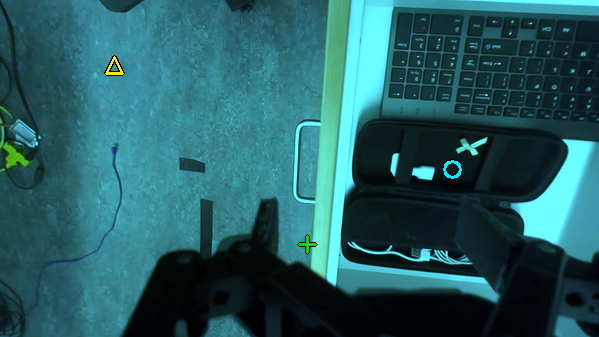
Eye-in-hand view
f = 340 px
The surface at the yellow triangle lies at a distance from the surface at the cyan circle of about 117.3 centimetres.
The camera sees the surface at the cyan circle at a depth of 42.9 centimetres.
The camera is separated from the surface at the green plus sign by 133.3 centimetres.
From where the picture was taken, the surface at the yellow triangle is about 117.9 centimetres away.
